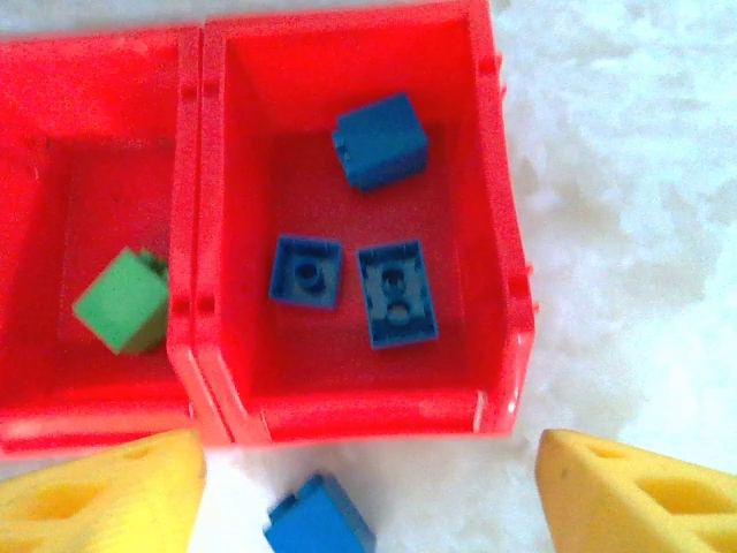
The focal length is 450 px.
Query: Would pulling the green lego @ <123, 305> toward the blue brick @ <305, 273> mean dragging it to the left in the image?
a. yes b. no
Result: b.
Query: To slide the green lego @ <123, 305> toward the blue lego @ <380, 138>, which way should I push it, left or right, from the camera's view?
a. right b. left
Result: a.
